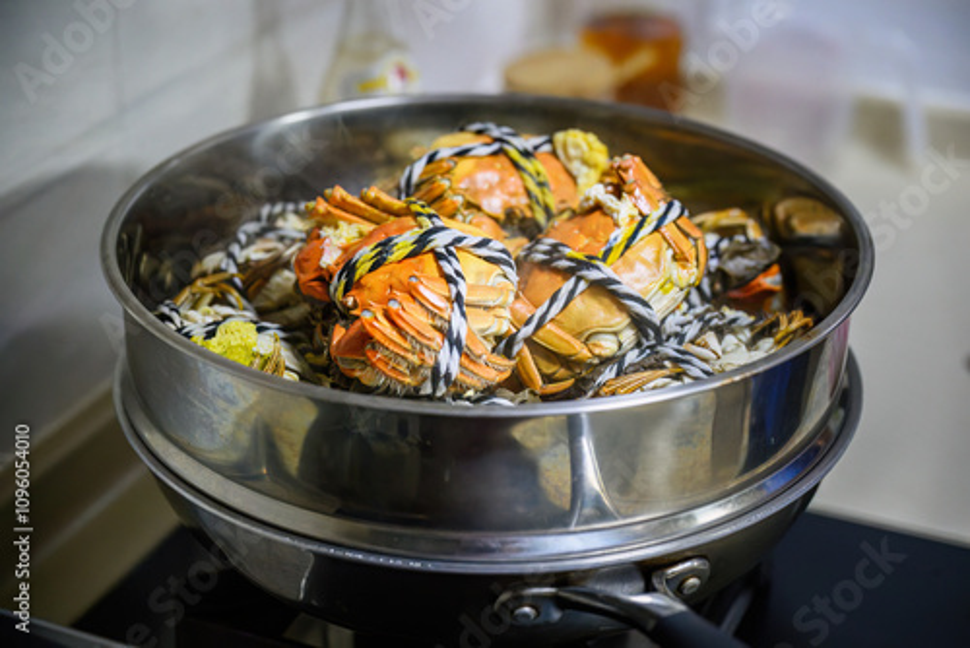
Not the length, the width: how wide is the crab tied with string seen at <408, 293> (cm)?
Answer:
About 7.7cm
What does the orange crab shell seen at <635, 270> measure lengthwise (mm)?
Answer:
About 92mm
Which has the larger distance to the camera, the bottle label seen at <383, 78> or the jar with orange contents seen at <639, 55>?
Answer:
The jar with orange contents
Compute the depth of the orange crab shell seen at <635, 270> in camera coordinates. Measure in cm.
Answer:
About 60.6cm
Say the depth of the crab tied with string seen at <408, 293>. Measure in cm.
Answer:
About 55.3cm
